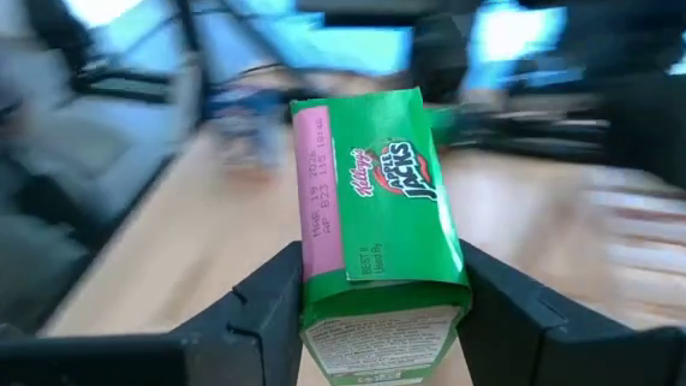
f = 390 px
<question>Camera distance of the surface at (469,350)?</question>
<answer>89 mm</answer>
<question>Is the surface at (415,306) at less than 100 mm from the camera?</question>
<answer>Yes</answer>
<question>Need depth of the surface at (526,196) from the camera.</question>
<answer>524 mm</answer>
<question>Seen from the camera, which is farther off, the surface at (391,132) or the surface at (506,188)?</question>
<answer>The surface at (506,188)</answer>
